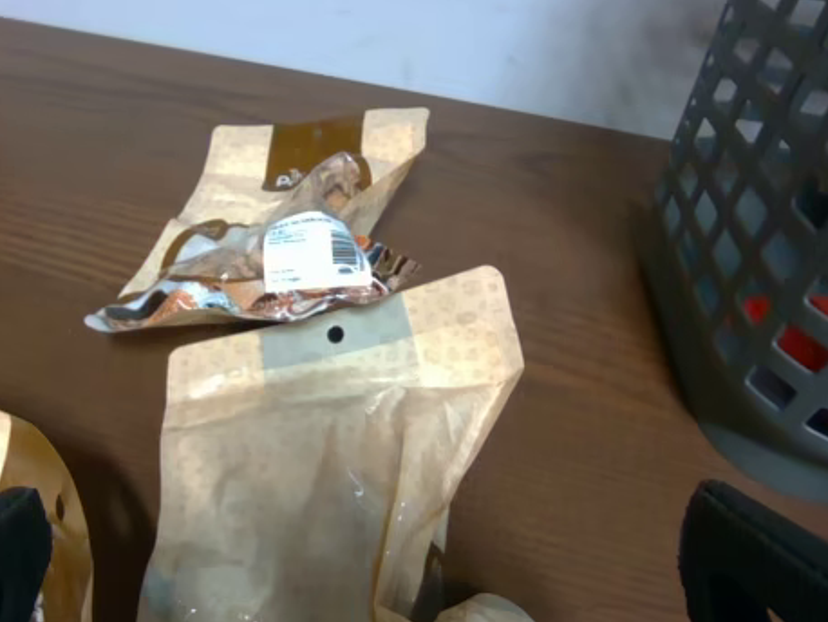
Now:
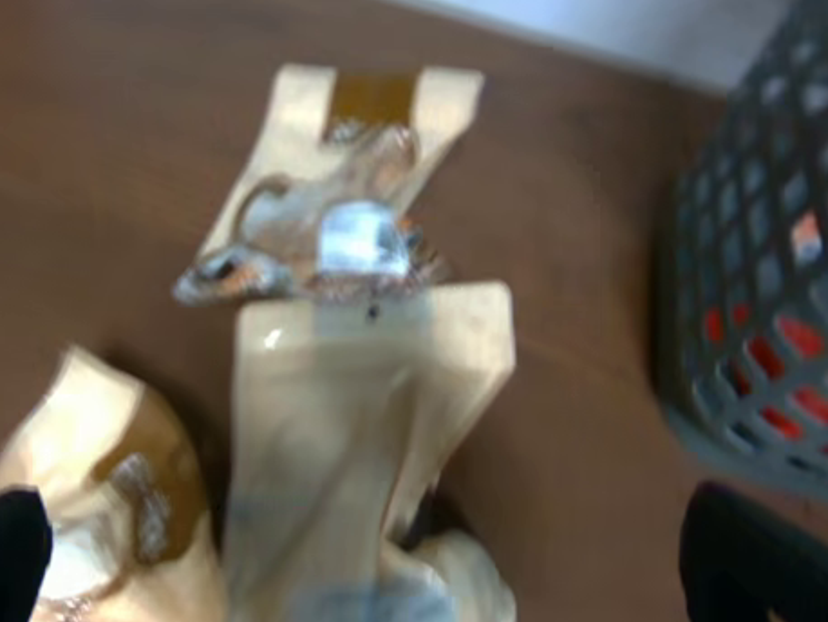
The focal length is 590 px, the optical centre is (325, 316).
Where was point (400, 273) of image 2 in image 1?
[363, 286]
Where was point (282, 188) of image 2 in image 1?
[219, 228]
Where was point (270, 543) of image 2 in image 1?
out of view
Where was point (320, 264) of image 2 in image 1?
[265, 284]
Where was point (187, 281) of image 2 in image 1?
[99, 319]
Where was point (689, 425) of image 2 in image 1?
[747, 440]
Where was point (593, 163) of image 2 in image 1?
[556, 200]
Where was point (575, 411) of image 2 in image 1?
[602, 443]
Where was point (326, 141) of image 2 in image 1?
[267, 189]
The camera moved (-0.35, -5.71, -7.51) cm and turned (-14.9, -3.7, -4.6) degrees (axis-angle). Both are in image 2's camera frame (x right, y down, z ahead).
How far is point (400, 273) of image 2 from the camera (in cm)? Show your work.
In image 1: (363, 286)
Lens distortion: small
Corrected for the turn = (363, 286) rotated by (14.9, 3.7, 4.6) degrees = (413, 131)
Parallax in y = 131 − 273 = -142 px
Pixels from centre = 131 − 316 = -185 px
Depth = (focal length × move down − pixels from centre × move ahead) / parallax = (590 × (-5.71) − (-185) × (-7.51)) / (-142) = (-3368.9 − 1389.35) / (-142) = -4758.25 / (-142) = 33.5 cm
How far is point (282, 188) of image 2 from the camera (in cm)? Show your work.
In image 1: (219, 228)
Lens distortion: small
Corrected for the turn = (219, 228) rotated by (14.9, 3.7, 4.6) degrees = (266, 55)
Parallax in y = 55 − 188 = -133 px
Pixels from centre = 55 − 316 = -261 px
Depth = (focal length × move down − pixels from centre × move ahead) / parallax = (590 × (-5.71) − (-261) × (-7.51)) / (-133) = (-3368.9 − 1960.11) / (-133) = -5329.01 / (-133) = 40.1 cm
